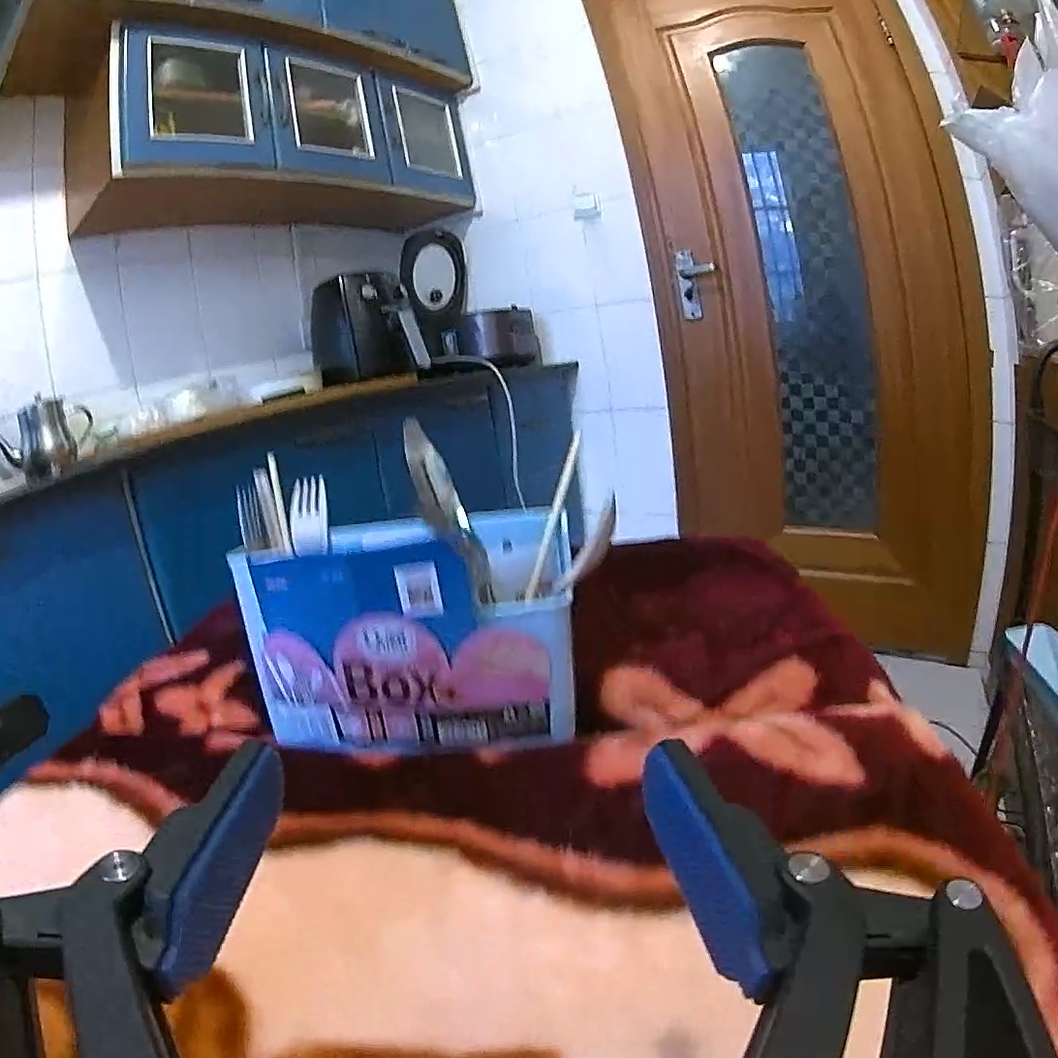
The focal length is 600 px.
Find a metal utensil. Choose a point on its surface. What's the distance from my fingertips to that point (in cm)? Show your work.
Where the fingertips would meet: pixel (464, 756), depth ~ 12.9 cm
Metal utensil: pixel (595, 546), depth ~ 29.7 cm
Ahead = object depth - fingertip depth = 29.7 - 12.9 = 16.8 cm
Right of the fingertips ~ 6.8 cm
Down from the fingertips ~ -6.0 cm
Straight-line distance = sqrt(ahead**2 + right**2 + down**2) = sqrt(16.8**2 + 6.8**2 + (-6.0)**2) = 19.1 cm
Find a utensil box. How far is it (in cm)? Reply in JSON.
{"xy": [374, 647], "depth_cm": 30.5}
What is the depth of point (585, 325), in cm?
149.1
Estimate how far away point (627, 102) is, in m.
1.106
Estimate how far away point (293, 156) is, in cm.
99.6
